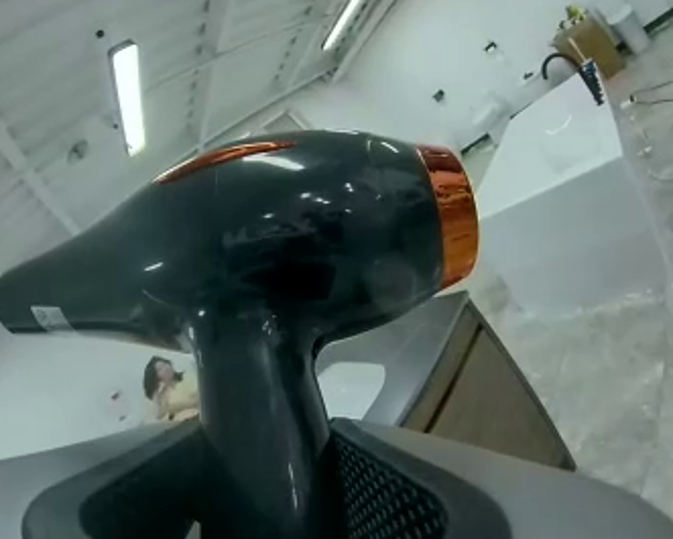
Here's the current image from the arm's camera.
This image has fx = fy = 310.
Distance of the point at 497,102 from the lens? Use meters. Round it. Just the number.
3.9

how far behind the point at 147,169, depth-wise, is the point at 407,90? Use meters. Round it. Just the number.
1.7

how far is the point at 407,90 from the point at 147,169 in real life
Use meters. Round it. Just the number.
4.2

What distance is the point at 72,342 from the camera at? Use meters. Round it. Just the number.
2.5

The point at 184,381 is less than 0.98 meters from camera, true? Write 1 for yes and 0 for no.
0

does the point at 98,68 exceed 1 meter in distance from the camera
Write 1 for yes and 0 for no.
1

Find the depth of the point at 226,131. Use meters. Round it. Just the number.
4.0

